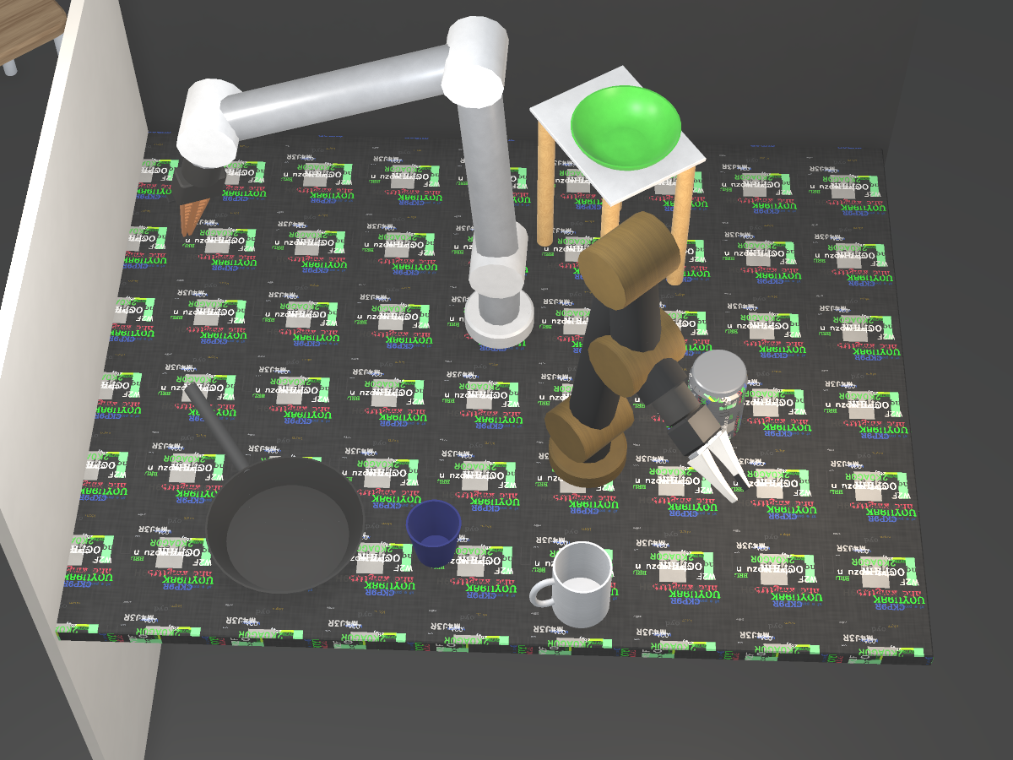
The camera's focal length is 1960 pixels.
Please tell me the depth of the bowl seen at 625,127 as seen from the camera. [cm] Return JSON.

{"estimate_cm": 303}

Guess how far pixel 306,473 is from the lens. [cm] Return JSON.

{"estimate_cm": 302}

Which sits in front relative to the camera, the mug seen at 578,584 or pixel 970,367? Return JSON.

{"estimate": "mug seen at 578,584"}

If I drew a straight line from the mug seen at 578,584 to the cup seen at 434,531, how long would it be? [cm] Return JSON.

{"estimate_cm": 23}

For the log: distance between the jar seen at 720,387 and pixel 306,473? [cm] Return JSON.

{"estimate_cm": 65}

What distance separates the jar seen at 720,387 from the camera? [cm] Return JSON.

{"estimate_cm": 297}

